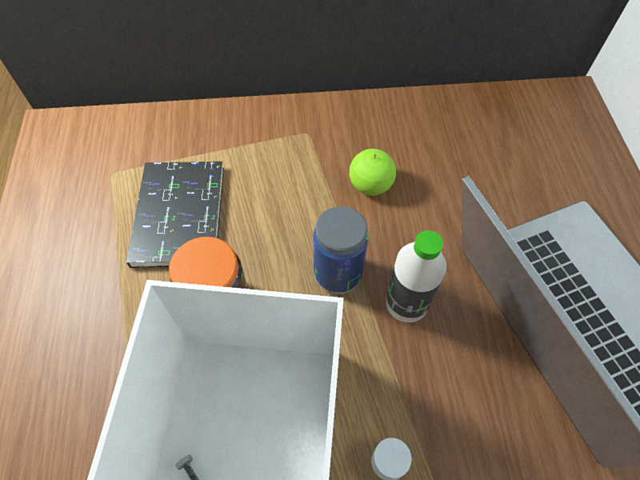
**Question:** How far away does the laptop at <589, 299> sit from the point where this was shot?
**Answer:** 683mm

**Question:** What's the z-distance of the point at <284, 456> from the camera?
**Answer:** 590mm

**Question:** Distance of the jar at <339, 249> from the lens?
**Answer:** 594mm

